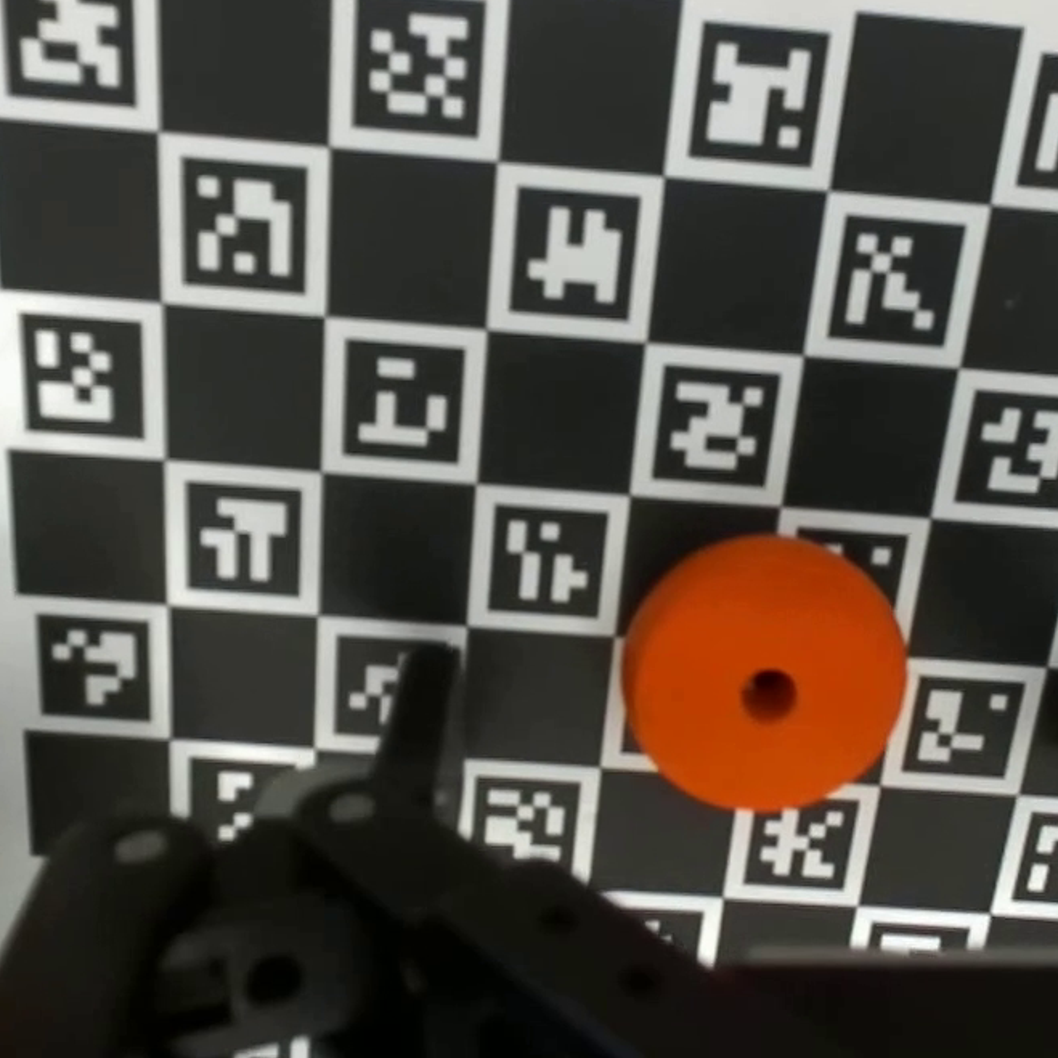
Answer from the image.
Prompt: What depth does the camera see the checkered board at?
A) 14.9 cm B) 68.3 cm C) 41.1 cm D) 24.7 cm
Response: A) 14.9 cm

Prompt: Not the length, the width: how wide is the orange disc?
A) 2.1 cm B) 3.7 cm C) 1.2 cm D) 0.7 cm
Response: B) 3.7 cm

